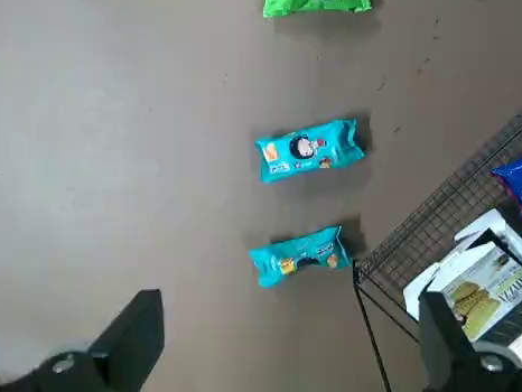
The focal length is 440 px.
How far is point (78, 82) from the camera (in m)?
0.553
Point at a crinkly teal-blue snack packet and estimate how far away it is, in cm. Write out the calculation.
Position in the image: (328, 146)
Edge pixels: (261, 162), (354, 140)
Size in pixels = √((354 - 261)² + (162 - 140)²) = 96 px
Real size ≈ 11.3 cm
Depth = focal length · real size / size in pixels = 440 · 11.3 / 96 = 51.8 cm
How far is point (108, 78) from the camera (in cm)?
54.9
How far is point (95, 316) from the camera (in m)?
0.607
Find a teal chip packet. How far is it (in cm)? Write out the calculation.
Position in the image: (280, 259)
Edge pixels: (257, 270), (341, 246)
Size in pixels = √((341 - 257)² + (270 - 246)²) = 87 px
Real size ≈ 10.9 cm
Depth = focal length · real size / size in pixels = 440 · 10.9 / 87 = 55.1 cm
